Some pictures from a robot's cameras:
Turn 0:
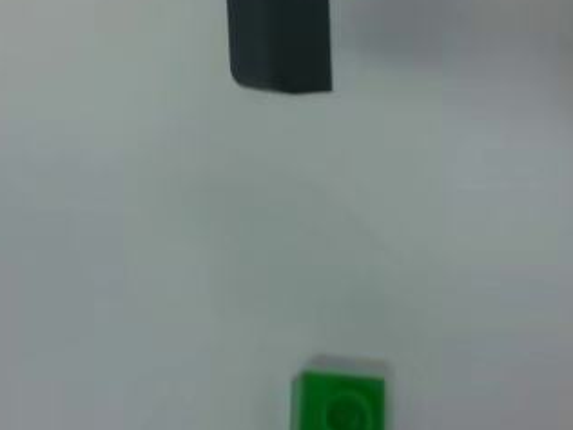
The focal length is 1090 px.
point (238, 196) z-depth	8.4 inches
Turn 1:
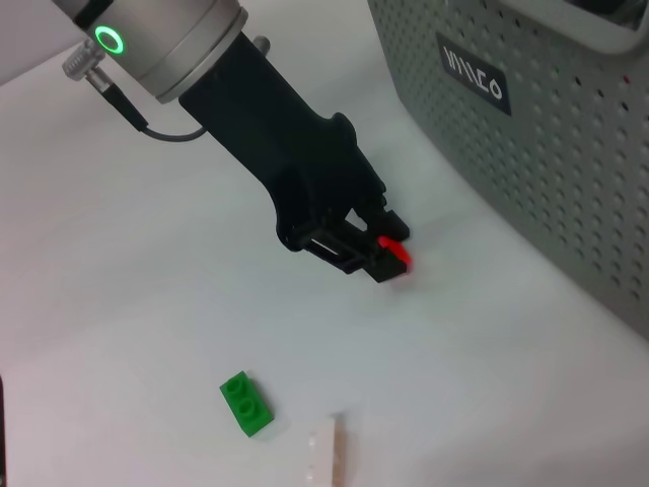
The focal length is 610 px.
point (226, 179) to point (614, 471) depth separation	8.2 inches
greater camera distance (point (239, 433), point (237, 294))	point (237, 294)
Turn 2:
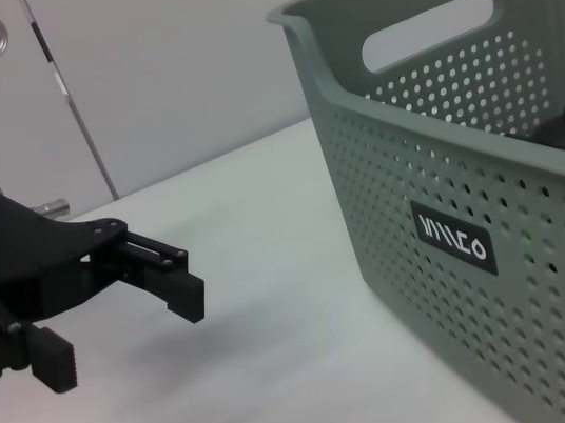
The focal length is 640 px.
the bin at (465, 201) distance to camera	10.1 inches
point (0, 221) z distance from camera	12.4 inches
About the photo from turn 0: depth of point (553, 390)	8.3 inches
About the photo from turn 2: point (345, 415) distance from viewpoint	13.7 inches
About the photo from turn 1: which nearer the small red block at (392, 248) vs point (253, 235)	the small red block at (392, 248)
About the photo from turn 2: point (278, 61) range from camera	31.0 inches
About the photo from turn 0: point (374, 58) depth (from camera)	8.9 inches
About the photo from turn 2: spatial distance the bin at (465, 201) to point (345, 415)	6.0 inches
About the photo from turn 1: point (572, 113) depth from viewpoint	8.6 inches
